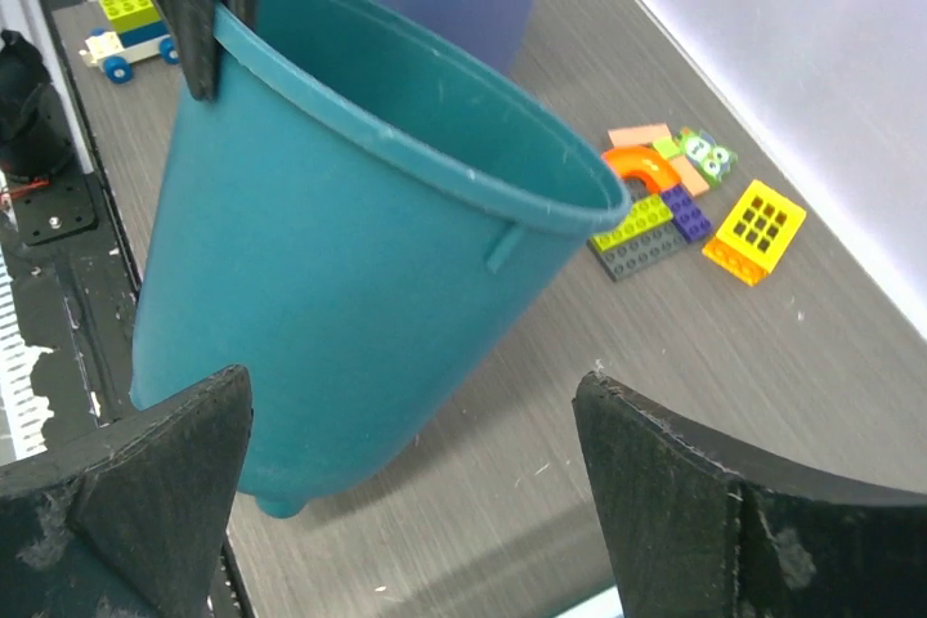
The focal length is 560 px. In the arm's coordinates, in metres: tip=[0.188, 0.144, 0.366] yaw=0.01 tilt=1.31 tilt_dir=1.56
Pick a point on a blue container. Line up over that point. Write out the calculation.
Blue container: pixel (386, 198)
Where the gripper would land: (376, 512)
Offset right in the image ≈ -0.008 m
Offset up in the image ≈ 0.079 m
Image right, in the arm's axes = (cos(yaw), sin(yaw)) = (cos(0.01), sin(0.01)) = (1.000, 0.010)
Image up, in the arm's axes = (-sin(yaw), cos(yaw)) = (-0.010, 1.000)
Move = offset right * image right + offset up * image up = -0.008 * (1.000, 0.010) + 0.079 * (-0.010, 1.000) = (-0.009, 0.079) m
Goal = tip + move = (0.188, 0.144) + (-0.009, 0.079) = (0.179, 0.223) m
Distance to move = sqrt((-0.009)^2 + 0.079^2) = 0.080 m
Lined up before the move (within 0.02 m)? 0.080 >= 0.02, so no
